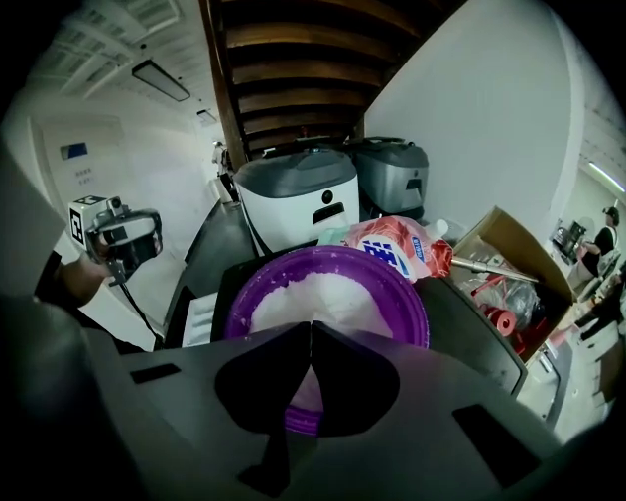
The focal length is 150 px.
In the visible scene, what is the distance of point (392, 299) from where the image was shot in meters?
0.142

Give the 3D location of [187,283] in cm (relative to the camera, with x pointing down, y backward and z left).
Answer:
(41.3, -151.5, 157.6)

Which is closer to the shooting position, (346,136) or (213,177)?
(346,136)

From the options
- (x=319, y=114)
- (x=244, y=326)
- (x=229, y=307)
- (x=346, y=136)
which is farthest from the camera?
(x=346, y=136)

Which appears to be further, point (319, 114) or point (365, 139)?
point (319, 114)

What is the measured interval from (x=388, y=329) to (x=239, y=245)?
7.312 feet

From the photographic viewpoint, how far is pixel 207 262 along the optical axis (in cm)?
180.9

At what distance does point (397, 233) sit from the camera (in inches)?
8.80

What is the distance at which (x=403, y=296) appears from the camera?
0.125m

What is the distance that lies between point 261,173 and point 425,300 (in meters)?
0.607

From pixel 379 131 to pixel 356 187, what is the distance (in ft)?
3.789

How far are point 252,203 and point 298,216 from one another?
0.198 m

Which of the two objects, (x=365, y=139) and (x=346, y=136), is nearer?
(x=365, y=139)

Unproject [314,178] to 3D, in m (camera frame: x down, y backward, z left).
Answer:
(-0.256, -0.495, -0.007)

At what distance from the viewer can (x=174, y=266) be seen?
1.548 meters

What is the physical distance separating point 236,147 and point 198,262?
5.283ft

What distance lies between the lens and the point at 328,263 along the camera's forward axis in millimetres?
186

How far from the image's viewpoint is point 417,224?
194 millimetres

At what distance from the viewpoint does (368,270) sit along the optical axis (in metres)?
0.163

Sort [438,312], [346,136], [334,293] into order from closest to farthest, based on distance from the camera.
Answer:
[334,293] → [438,312] → [346,136]

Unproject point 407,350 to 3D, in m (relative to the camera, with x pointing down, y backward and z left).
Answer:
(0.047, -0.055, -0.044)

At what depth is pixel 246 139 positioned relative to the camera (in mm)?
1224

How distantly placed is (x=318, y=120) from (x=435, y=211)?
4.569 feet
